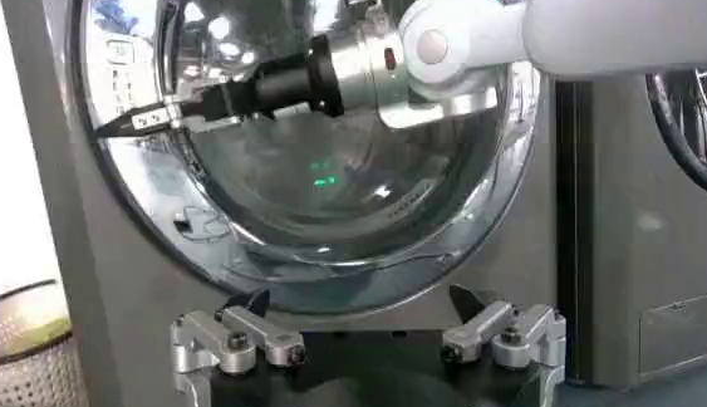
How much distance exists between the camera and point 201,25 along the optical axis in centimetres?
43.6

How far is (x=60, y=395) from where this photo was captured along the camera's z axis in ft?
2.120

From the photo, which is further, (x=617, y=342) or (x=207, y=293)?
(x=617, y=342)

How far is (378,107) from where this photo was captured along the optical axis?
33.5 cm

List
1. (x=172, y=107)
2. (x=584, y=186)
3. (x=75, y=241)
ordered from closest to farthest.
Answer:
(x=172, y=107) < (x=75, y=241) < (x=584, y=186)

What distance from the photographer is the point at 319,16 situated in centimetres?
47.4

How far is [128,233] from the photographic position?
0.438 meters

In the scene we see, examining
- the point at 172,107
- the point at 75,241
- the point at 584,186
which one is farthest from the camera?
the point at 584,186

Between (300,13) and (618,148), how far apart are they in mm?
501

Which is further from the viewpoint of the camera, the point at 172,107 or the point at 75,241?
the point at 75,241

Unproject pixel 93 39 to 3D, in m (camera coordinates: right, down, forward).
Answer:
(-0.249, -0.157, 0.387)

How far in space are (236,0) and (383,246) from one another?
1.077 ft

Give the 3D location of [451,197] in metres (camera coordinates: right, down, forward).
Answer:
(0.125, -0.007, 0.533)

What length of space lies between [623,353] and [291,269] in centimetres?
55.9

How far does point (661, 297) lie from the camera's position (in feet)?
2.225

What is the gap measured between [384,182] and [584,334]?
434 millimetres

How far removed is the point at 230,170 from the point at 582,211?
21.00 inches

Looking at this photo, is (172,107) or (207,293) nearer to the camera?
(172,107)

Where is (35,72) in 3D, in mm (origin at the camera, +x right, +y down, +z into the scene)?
(-310, -128, 393)

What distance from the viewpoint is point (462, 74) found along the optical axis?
0.308 metres

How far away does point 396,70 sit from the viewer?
1.040ft

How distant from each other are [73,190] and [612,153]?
2.330ft

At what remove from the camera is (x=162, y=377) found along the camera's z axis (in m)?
0.474
